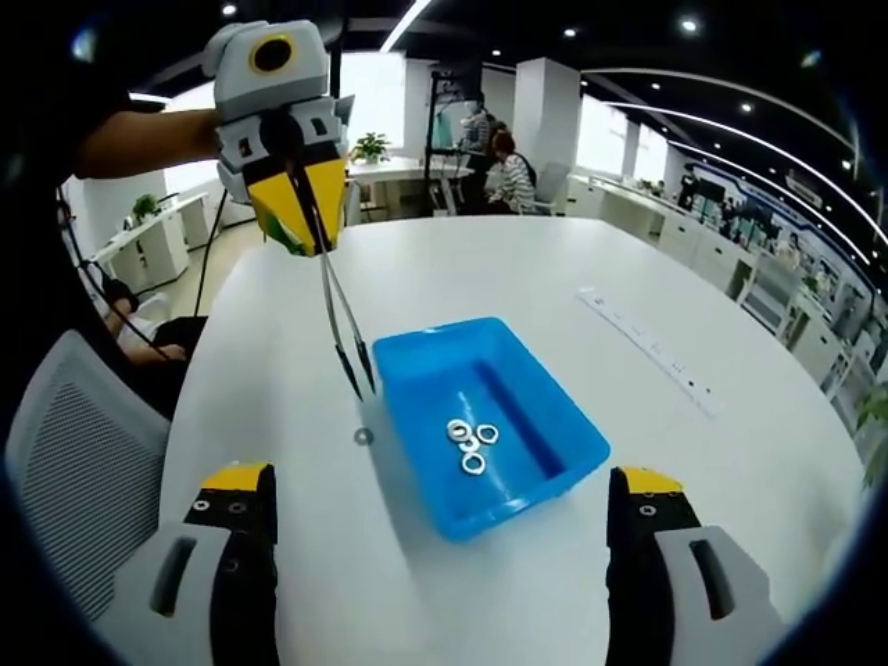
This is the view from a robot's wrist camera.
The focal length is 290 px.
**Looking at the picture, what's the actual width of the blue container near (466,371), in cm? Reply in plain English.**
The true width of the blue container near (466,371) is 12.7 cm.

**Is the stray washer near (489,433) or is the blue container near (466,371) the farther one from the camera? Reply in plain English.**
In this photo, of the stray washer near (489,433) and the blue container near (466,371), the more distant one is the blue container.

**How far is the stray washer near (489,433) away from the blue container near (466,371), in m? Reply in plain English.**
The distance of the stray washer near (489,433) from the blue container near (466,371) is about 0.074 m.

